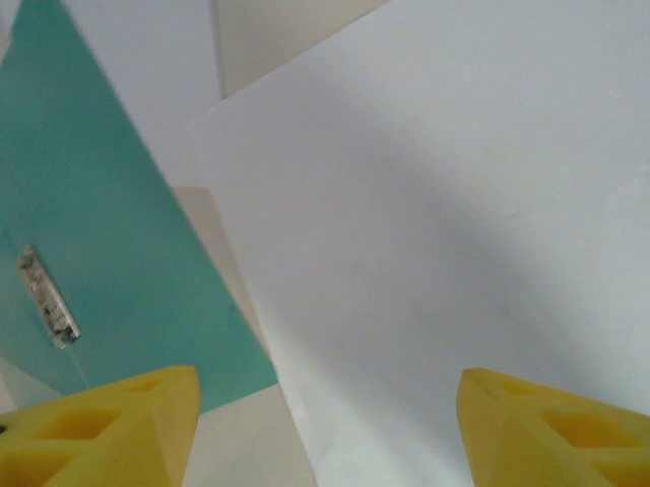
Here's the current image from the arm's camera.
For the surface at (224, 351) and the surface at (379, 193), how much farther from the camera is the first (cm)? 8.5 centimetres
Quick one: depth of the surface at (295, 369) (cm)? 22.9 centimetres
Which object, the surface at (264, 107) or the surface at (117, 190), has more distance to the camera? the surface at (117, 190)
